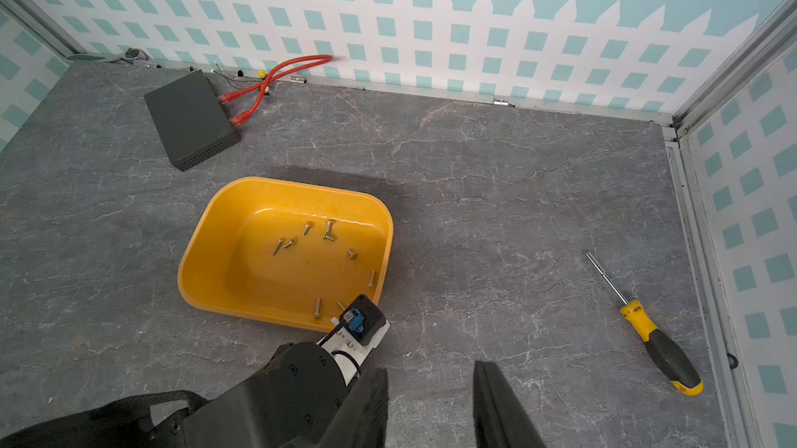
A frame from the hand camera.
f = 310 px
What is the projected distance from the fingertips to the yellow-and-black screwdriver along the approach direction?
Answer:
About 189 mm.
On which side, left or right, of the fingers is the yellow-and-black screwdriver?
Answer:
Right.
